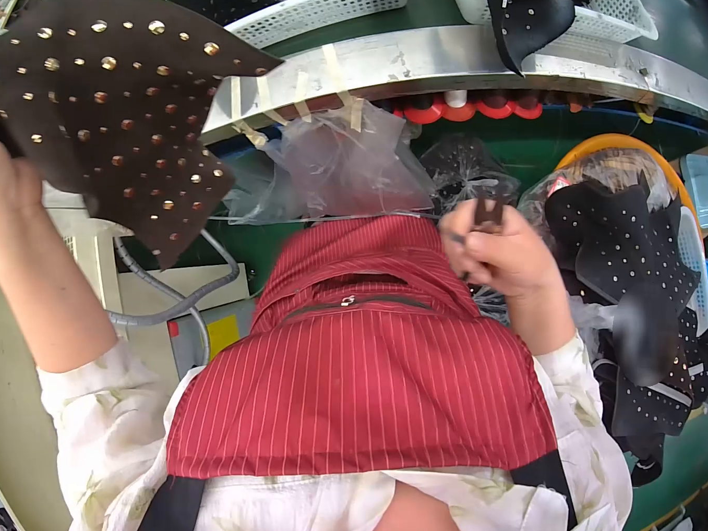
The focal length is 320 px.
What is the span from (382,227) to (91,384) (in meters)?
0.542

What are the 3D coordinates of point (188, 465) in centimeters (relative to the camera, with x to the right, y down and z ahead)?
(-9.4, 12.2, 14.6)

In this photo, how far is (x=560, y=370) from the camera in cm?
26.2

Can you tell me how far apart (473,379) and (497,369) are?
2.1 centimetres

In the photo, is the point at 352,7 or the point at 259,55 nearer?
the point at 259,55

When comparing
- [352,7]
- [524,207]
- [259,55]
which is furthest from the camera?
[524,207]

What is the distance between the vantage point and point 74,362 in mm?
175

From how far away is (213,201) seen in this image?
0.364 metres

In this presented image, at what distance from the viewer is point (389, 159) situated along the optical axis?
1.610 feet

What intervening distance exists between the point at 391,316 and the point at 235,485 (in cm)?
16.5

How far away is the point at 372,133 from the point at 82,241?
0.524 m

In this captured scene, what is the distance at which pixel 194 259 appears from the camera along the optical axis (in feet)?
3.965

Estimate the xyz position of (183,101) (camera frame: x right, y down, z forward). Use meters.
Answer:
(-0.153, -0.161, 0.246)

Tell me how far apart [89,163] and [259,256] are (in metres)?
0.987

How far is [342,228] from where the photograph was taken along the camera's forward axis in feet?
2.143

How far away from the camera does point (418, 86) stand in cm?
37.9

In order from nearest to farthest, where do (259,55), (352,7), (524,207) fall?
1. (259,55)
2. (352,7)
3. (524,207)

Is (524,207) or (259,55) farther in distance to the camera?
(524,207)

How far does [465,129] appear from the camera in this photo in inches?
34.22

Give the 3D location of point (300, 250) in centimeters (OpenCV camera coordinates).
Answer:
(-10.6, -3.1, 63.4)

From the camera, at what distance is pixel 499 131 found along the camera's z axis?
2.812 ft

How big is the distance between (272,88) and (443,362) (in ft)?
1.339
